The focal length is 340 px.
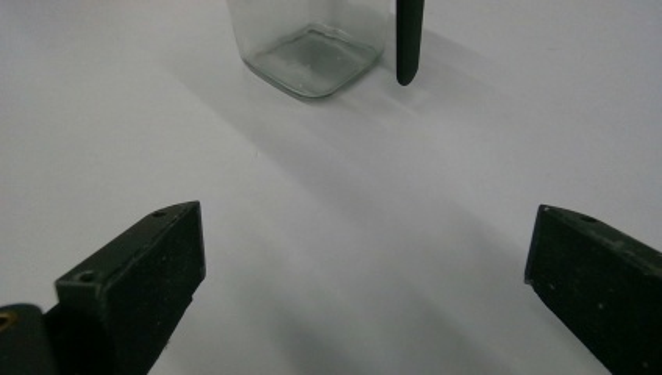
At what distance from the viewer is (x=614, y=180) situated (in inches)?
6.23

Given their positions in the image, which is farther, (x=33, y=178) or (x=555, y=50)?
(x=555, y=50)

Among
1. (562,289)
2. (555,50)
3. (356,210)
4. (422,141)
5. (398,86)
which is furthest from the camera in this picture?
(555,50)

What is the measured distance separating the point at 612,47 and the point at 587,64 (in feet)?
0.100

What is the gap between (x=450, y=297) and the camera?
12.8 cm

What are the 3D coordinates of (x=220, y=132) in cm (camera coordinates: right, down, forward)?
(-5.7, -2.9, 17.8)

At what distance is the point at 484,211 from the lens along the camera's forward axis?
0.150 meters

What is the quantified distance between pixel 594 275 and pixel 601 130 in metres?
0.146

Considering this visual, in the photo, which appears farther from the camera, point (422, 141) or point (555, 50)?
point (555, 50)

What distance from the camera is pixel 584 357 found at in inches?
4.57

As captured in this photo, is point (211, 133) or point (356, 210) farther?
point (211, 133)

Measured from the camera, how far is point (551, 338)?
0.119 m

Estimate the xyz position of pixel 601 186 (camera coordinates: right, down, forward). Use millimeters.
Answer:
(126, 0, 156)

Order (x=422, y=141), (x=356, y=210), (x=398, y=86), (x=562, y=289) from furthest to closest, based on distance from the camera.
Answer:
(x=398, y=86)
(x=422, y=141)
(x=356, y=210)
(x=562, y=289)

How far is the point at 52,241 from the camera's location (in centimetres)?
14.2

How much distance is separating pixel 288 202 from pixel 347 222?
28 millimetres

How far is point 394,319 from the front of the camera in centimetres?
12.3

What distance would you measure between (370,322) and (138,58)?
208 millimetres

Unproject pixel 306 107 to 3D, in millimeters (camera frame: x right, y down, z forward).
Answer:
(-13, -44, 188)

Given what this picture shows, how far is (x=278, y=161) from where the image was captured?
0.166 m

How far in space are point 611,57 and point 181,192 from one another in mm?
268

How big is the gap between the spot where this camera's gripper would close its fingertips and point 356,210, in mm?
38

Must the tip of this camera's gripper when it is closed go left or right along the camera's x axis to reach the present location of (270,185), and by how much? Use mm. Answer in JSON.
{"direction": "left", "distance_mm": 36}

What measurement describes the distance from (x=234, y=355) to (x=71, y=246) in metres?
0.085

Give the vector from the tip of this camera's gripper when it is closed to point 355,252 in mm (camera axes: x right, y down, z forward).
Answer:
(1, 20, 27)

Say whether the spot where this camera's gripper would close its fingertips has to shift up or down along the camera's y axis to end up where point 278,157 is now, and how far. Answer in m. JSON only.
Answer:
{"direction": "up", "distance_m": 0.021}

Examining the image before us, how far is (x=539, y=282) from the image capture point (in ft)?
0.287
